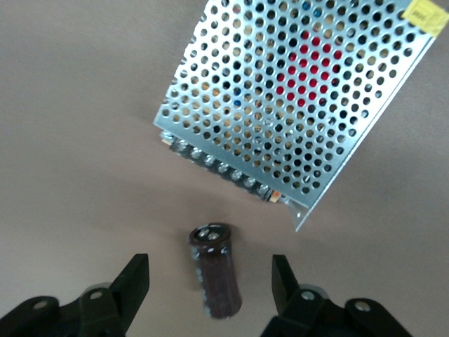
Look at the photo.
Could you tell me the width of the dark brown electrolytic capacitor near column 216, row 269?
1.0 inches.
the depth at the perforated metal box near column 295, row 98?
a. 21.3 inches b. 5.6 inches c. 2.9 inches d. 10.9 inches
b.
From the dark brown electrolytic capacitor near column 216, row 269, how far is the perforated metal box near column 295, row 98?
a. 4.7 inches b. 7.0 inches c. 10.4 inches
a.
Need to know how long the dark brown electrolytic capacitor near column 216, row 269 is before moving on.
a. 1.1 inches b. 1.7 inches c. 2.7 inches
c.
